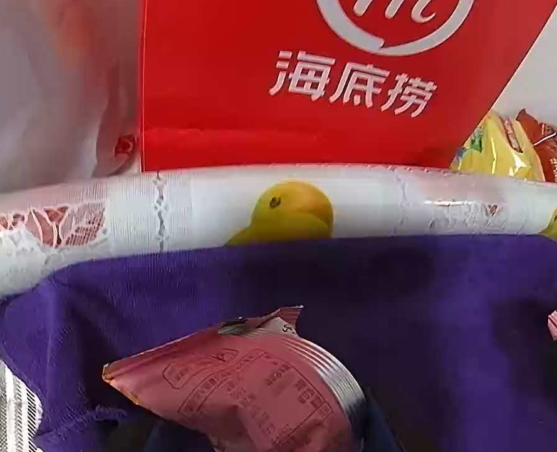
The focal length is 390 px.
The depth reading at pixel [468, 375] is 20 centimeters.
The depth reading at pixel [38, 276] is 14 centimeters.
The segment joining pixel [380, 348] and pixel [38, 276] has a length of 17 centimeters.
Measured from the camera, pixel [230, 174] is 17 centimeters away.
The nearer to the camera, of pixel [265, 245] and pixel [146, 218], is pixel [146, 218].
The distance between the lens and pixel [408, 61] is 19 centimeters.
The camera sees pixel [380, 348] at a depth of 20 centimeters.
